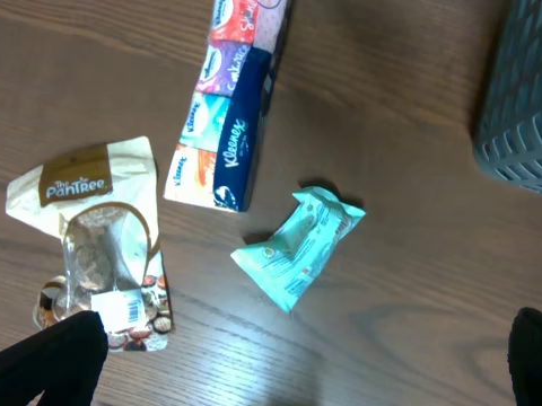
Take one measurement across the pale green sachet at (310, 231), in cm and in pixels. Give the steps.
Real size ≈ 11.9 cm
Edges: (257, 285), (342, 201)
Size in the image = √((342 - 257)² + (285 - 201)²) = 120 px
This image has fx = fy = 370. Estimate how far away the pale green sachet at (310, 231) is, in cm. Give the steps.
Distance from the camera = focal length × real size / size in the image = 370 × 11.9 / 120 = 36.7 cm
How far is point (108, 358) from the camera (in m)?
0.393
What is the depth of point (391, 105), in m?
0.396
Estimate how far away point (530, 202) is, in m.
0.383
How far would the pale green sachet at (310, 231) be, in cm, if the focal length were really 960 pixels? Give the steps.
Distance from the camera = focal length × real size / size in the image = 960 × 11.9 / 120 = 95.2 cm
